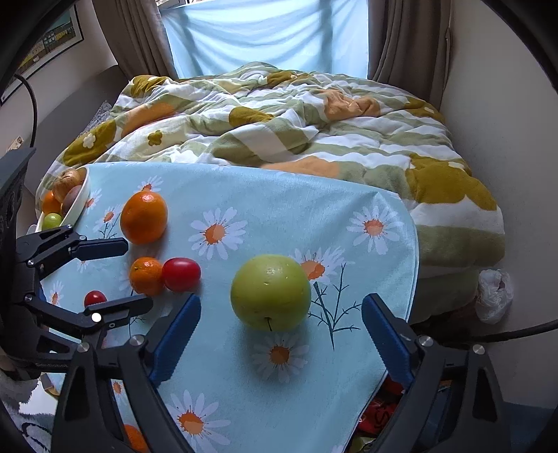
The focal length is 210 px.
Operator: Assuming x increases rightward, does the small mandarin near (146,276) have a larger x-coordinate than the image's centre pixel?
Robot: No
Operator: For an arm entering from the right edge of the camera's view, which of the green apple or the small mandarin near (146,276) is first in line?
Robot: The green apple
